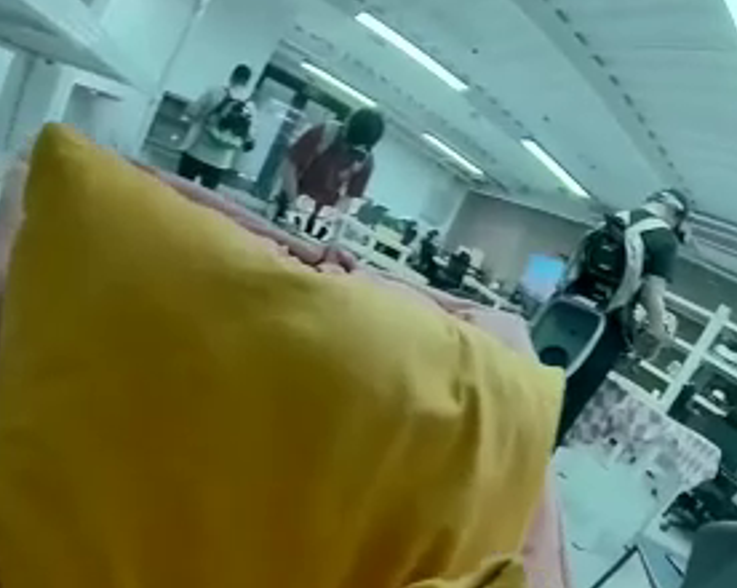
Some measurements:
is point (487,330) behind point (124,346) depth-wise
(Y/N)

Y

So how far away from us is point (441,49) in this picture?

Its depth is about 161.4 in.

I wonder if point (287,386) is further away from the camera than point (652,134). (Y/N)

N

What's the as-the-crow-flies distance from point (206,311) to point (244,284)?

roughly 1.0 in

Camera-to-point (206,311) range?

It's 8.5 in away.

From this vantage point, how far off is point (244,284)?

Roughly 9.0 in.

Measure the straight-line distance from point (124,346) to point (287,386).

Straight line: 3.5 in.

